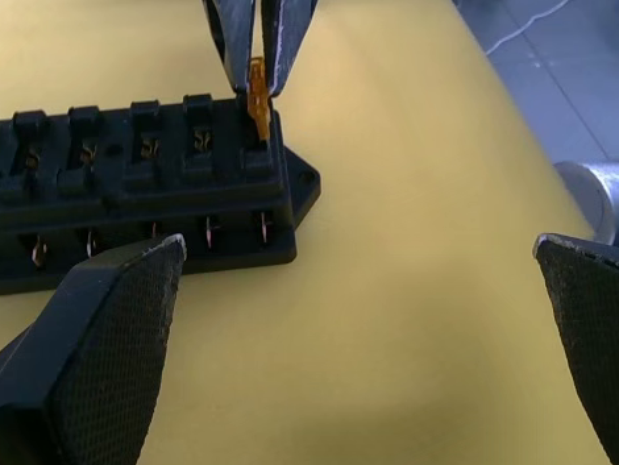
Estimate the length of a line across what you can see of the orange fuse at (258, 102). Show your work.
True size: about 2.0 cm
Endpoints: (258, 55), (258, 137)
Apparent size = 137 - 55 = 82 px
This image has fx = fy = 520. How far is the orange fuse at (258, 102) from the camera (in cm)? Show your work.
Distance from the camera = focal length * true size / apparent size = 520 * 2.0 / 82 = 12.7 cm
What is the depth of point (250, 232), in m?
0.137
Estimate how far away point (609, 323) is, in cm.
7.7
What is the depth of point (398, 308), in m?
0.131
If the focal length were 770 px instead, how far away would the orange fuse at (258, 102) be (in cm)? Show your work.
Distance from the camera = focal length * true size / apparent size = 770 * 2.0 / 82 = 18.8 cm
